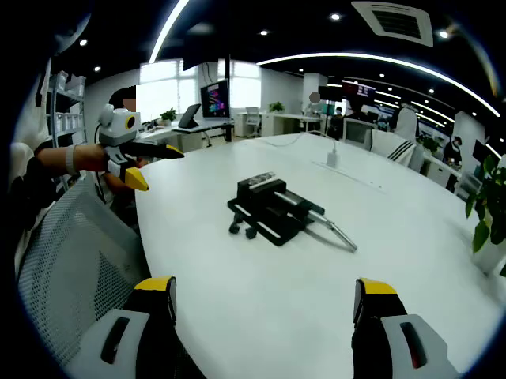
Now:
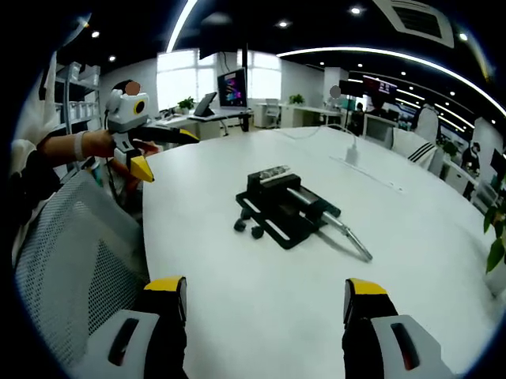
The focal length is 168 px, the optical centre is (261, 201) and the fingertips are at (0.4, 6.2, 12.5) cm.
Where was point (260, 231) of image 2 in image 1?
[253, 232]
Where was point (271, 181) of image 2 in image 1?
[259, 186]
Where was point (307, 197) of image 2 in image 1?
[293, 199]
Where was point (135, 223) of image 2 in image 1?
[132, 231]
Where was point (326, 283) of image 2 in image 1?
[318, 278]
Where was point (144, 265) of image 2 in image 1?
[145, 272]
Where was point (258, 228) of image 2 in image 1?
[251, 229]
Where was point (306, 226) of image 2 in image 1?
[294, 224]
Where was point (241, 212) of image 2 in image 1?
[234, 217]
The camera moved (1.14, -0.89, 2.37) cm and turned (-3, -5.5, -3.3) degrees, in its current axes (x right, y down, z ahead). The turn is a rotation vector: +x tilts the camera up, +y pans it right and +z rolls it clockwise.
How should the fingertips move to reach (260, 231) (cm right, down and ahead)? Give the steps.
In image 1: (253, 232)
Lens distortion: small
Without the rotation = (253, 232) rotated by (3, 5.5, 3.3) degrees = (268, 223)
Shift in x = 268 - 260 = 8 px, too small to triangulate
Depth ~ 23.6 cm
Right of the camera ~ -0.2 cm
Down from the camera ~ 4.4 cm
From the fingertips = (right, down, depth) - fingertips = (-0.2, 4.4, 23.6) - (0.4, 6.2, 12.5) = (-0.6, -1.8, 11.1) cm
Between the fingers? no
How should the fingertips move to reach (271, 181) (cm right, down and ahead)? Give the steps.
In image 1: (259, 186)
Lens distortion: small
Without the rotation = (259, 186) rotated by (3, 5.5, 3.3) degrees = (276, 177)
Shift in x = 276 - 271 = 5 px, too small to triangulate
Depth ~ 28.6 cm
Right of the camera = (x - centre x) * depth / focal length = (271 - 261) * 28.6 / 168 = 1.7 cm
Down from the camera = (y - centre y) * depth / focal length = (181 - 201) * 28.6 / 168 = -3.4 cm
From the fingertips = (right, down, depth) - fingertips = (1.7, -3.4, 28.6) - (0.4, 6.2, 12.5) = (1.3, -9.6, 16.1) cm
Between the fingers? no
